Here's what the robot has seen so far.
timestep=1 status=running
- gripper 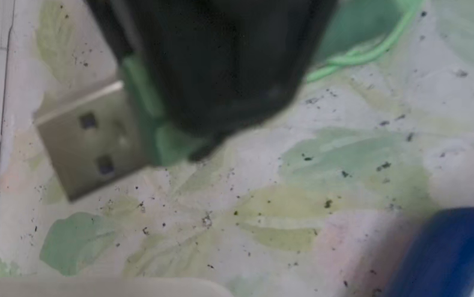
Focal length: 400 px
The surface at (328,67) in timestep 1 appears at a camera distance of 7.7 inches.
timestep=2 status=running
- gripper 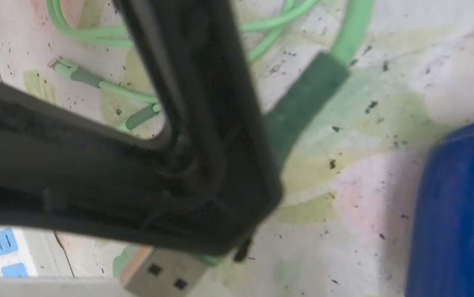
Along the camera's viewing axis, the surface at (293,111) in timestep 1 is 7.7 inches out.
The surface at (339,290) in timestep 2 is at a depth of 7.4 inches.
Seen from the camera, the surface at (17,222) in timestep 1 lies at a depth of 8.7 inches.
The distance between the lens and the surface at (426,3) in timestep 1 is 7.6 inches.
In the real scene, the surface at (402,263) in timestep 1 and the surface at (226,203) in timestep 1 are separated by 2.7 inches, point to point.
